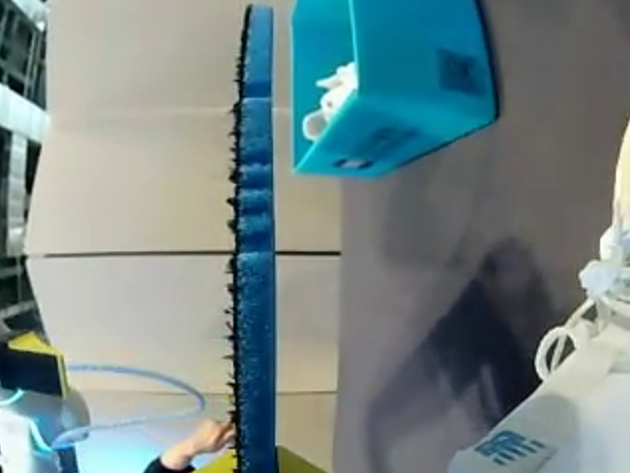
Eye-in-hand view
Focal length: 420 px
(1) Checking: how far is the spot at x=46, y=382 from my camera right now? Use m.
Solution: ~0.158 m.
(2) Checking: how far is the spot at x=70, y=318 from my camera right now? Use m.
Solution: ~1.597 m.
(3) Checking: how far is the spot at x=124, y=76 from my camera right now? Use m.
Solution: ~1.662 m.
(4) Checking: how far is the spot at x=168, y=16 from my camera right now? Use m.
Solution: ~1.627 m.
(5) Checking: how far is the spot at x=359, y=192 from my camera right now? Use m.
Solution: ~0.803 m.
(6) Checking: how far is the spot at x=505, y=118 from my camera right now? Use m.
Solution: ~0.354 m.
